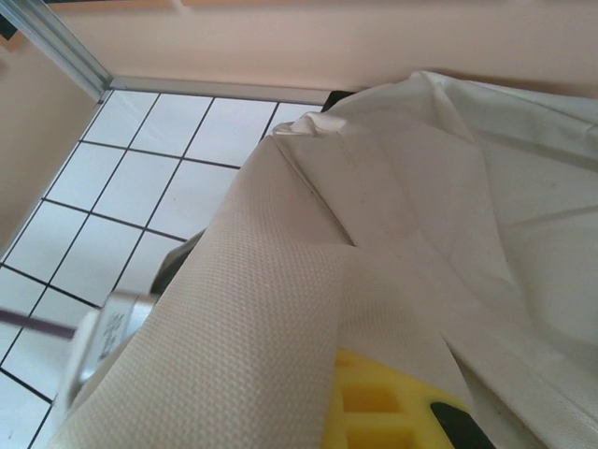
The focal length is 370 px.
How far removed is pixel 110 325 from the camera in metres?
0.169

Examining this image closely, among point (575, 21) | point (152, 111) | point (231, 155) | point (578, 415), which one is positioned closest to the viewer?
point (578, 415)

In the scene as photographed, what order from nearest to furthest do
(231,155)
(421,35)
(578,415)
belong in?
(578,415)
(421,35)
(231,155)

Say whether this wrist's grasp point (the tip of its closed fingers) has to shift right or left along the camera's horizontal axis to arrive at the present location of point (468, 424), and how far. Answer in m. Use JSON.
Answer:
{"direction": "right", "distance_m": 0.024}

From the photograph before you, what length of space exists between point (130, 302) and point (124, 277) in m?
0.267

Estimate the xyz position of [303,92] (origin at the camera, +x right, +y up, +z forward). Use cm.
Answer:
(0.5, 16.6, 44.8)

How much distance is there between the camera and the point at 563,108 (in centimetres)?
30.9

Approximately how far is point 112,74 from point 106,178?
0.232 meters

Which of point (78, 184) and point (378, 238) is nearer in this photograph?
point (378, 238)

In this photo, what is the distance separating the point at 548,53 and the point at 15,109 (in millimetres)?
668

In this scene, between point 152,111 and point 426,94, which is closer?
point 426,94

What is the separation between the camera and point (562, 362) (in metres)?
0.250

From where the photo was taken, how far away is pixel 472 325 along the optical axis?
27.4 centimetres

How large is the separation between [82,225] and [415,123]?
0.416 metres

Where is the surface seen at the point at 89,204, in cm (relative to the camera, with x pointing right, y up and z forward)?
(-27.5, 3.2, 48.2)

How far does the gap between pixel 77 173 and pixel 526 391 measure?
0.570 meters

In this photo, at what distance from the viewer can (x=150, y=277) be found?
0.402 metres

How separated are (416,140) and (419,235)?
0.305 feet

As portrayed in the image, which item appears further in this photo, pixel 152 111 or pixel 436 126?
pixel 152 111

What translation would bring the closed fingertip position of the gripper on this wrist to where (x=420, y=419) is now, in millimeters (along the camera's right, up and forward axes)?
(17, 4, -36)

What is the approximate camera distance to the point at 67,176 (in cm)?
52.0

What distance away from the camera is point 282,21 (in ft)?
1.268

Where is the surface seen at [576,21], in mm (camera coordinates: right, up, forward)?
(215, 159, 283)

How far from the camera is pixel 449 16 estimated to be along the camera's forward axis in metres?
0.316

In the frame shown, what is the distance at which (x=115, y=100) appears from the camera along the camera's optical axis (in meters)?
0.562

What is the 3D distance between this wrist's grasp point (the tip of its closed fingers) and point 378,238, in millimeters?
232

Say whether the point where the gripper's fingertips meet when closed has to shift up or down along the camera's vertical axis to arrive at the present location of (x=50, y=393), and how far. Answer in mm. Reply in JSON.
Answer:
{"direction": "down", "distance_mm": 137}
